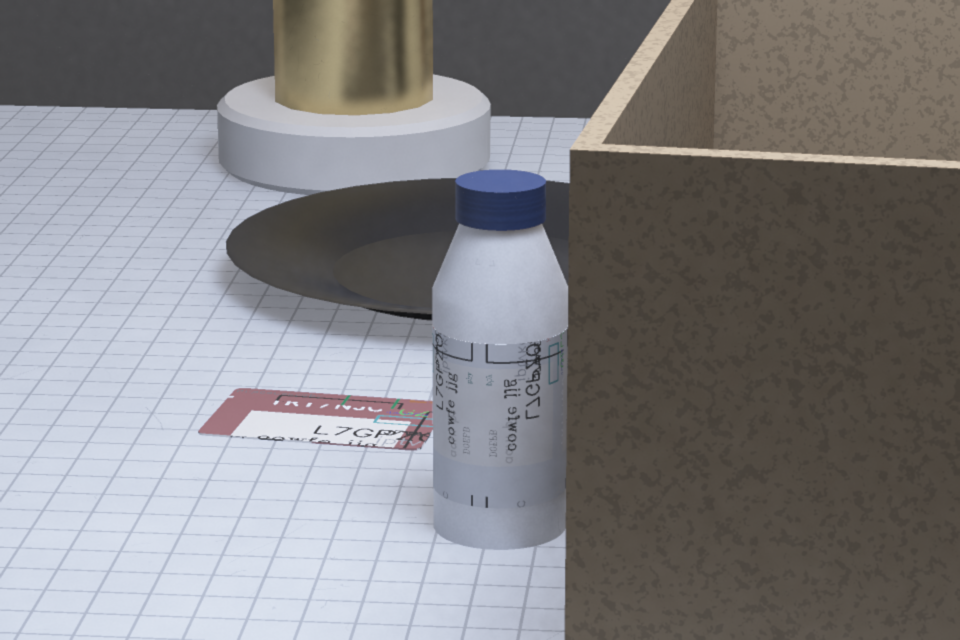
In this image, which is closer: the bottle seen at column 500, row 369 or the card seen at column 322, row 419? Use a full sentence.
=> Comparing the bottle seen at column 500, row 369 with the card seen at column 322, row 419, the nearer to the camera is the bottle.
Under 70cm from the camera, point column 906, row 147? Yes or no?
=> no
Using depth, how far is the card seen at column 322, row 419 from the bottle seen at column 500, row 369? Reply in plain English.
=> Straight-line distance, the card seen at column 322, row 419 to the bottle seen at column 500, row 369: 15.8cm.
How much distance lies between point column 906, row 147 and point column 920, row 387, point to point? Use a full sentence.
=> The vector from point column 906, row 147 to point column 920, row 387 has a length of 29.3cm.
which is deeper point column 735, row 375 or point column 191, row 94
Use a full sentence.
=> From the camera's viewpoint, the farther of point column 735, row 375 and point column 191, row 94 is point column 191, row 94.
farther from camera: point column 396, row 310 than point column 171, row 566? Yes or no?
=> yes
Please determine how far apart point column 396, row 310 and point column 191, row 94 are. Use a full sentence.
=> The Euclidean distance from point column 396, row 310 to point column 191, row 94 measures 338.8cm.
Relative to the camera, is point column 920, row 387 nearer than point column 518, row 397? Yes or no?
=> yes
